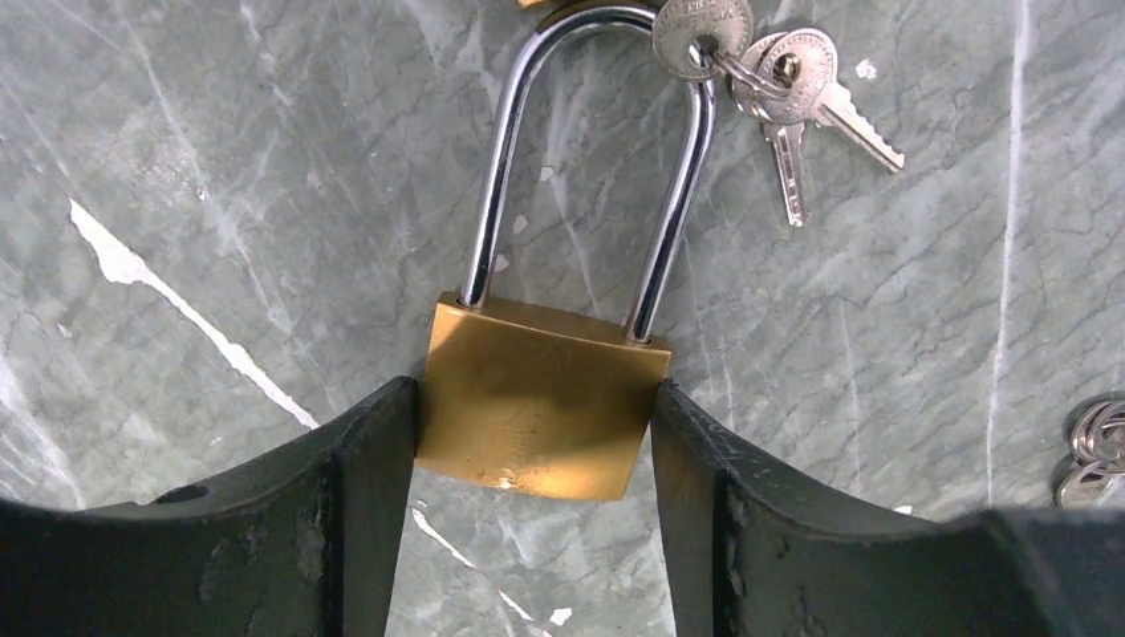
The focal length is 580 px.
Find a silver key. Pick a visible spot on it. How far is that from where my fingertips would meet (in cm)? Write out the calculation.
Where the fingertips would meet: at (537, 389), depth ≈ 14.9 cm
Silver key: at (693, 25), depth ≈ 11.3 cm
Ahead = object depth - fingertip depth = 11.3 - 14.9 = -3.6 cm
Right of the fingertips ≈ 3.2 cm
Down from the fingertips ≈ -7.6 cm
Total distance = sqrt(ahead^2 + right^2 + down^2) = sqrt((-3.6)^2 + 3.2^2 + (-7.6)^2) = 9.0 cm
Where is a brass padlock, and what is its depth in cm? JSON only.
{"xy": [544, 377], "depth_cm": 13.8}
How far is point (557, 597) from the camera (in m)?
0.185
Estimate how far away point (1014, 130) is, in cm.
13.2
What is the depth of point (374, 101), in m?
0.125
